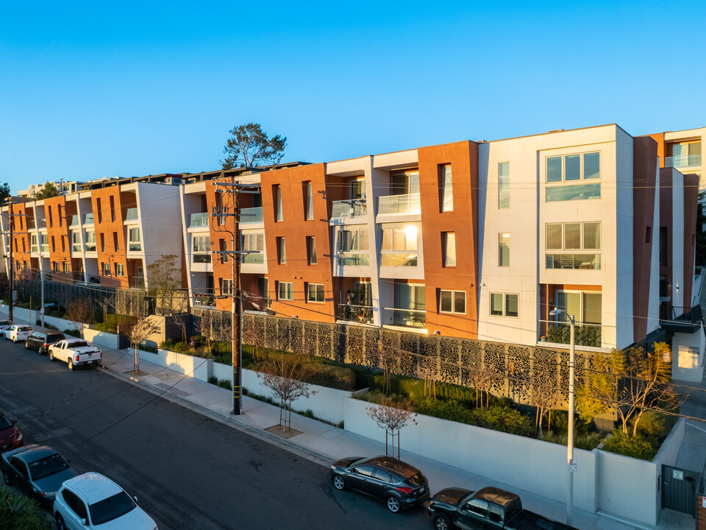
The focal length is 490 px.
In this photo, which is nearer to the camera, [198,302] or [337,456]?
[337,456]

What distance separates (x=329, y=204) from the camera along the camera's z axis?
29105mm

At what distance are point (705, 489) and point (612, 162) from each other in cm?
1245

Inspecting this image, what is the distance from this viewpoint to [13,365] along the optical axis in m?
33.9

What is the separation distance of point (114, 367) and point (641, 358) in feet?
103

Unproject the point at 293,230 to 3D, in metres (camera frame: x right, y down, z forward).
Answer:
(-3.71, -2.14, 30.85)

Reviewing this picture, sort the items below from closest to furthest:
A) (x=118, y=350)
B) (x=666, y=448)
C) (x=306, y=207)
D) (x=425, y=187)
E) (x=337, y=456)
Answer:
(x=666, y=448)
(x=337, y=456)
(x=425, y=187)
(x=306, y=207)
(x=118, y=350)

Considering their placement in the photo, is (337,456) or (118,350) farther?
(118,350)

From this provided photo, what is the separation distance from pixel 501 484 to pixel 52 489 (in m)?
15.1

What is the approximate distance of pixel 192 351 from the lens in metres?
33.6

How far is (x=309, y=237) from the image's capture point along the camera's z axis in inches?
1203

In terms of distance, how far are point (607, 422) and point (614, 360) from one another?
2.67 m

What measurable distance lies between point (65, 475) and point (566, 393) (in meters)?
18.5

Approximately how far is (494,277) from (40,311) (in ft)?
154

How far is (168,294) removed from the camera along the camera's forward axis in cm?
4068

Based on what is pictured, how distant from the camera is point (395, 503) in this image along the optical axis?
1585 cm

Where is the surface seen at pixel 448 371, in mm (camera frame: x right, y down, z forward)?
(4609, 5109, 23834)

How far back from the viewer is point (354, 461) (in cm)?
1772

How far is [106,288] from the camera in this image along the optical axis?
153 feet

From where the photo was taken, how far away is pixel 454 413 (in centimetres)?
2053

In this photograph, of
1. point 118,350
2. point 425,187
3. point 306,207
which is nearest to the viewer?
point 425,187

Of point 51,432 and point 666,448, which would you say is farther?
point 51,432

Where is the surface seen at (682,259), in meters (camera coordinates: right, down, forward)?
(20.23, -0.34, 30.73)
